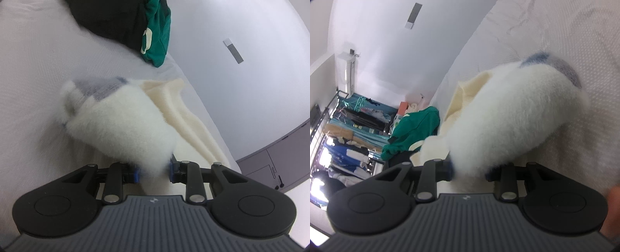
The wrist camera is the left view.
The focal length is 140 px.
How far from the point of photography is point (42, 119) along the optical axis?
0.512ft

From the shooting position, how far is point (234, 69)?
4.973 ft

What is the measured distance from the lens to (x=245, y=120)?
1.715m

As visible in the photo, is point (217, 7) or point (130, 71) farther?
point (217, 7)

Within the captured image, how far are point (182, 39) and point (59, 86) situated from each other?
1780 mm

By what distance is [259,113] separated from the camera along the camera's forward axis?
62.97 inches

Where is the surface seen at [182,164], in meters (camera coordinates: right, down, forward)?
(0.021, 0.033, 0.108)

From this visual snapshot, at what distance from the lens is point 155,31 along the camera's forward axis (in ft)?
1.438

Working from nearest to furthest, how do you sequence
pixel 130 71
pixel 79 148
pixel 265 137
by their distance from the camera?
pixel 79 148 → pixel 130 71 → pixel 265 137

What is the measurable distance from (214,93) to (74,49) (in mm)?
1770

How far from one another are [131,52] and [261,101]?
1.865 metres

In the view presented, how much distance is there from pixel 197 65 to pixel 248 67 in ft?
2.283

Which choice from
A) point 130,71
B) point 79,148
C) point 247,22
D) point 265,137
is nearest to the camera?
point 79,148

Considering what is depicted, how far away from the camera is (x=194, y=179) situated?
7.9 cm

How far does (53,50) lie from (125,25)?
0.245 metres

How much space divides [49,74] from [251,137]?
7.517 feet

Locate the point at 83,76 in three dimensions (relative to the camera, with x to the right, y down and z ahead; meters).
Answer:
(-0.151, -0.095, 0.253)

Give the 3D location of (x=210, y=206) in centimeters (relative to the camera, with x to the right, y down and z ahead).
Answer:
(2.6, 4.0, 5.5)

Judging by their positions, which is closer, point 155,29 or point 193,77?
point 155,29

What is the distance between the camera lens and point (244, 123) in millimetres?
1736

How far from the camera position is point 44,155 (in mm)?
139

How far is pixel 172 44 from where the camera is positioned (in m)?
1.648
